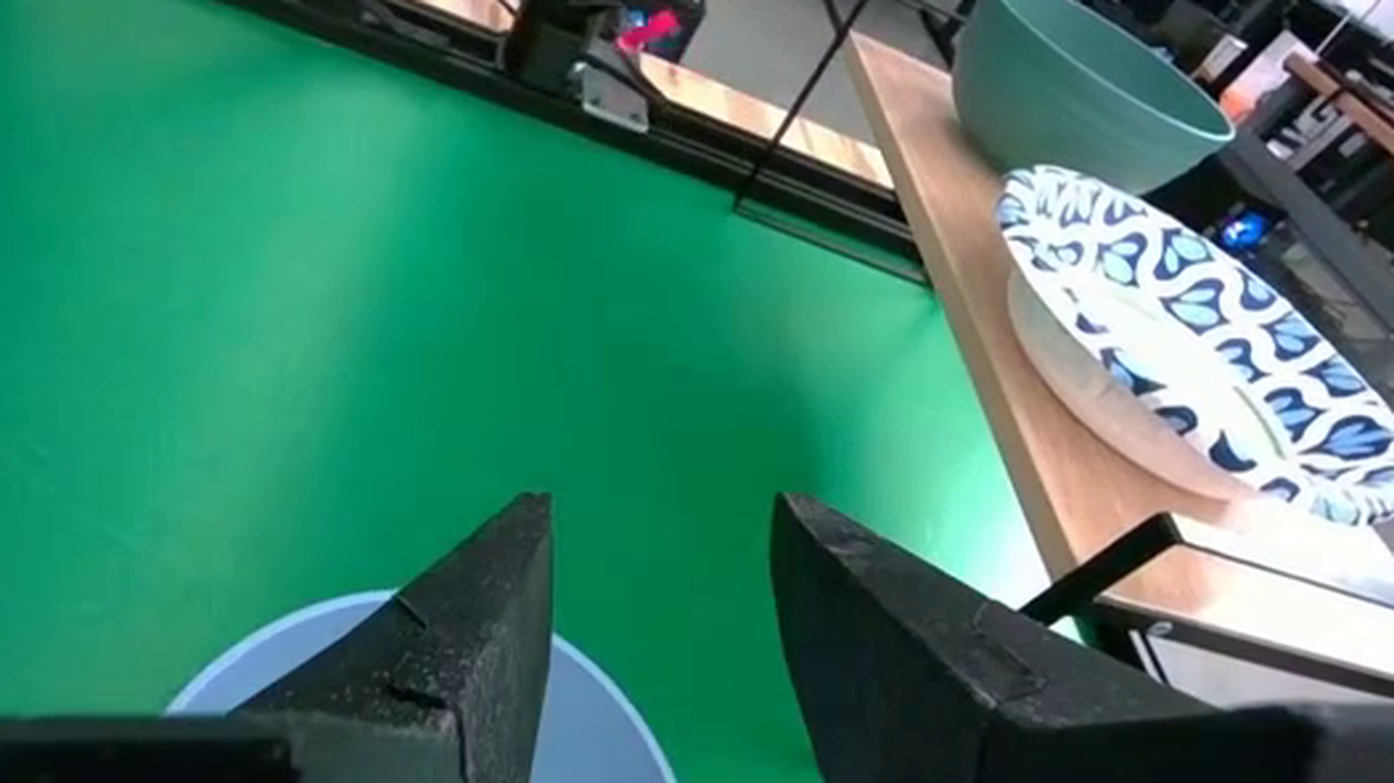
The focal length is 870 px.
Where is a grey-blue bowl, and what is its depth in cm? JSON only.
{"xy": [1072, 101], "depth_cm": 40.8}
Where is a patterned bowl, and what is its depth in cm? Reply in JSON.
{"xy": [1183, 361], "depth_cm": 37.3}
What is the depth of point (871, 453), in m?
0.515
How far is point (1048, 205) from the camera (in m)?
0.357
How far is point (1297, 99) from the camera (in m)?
3.297
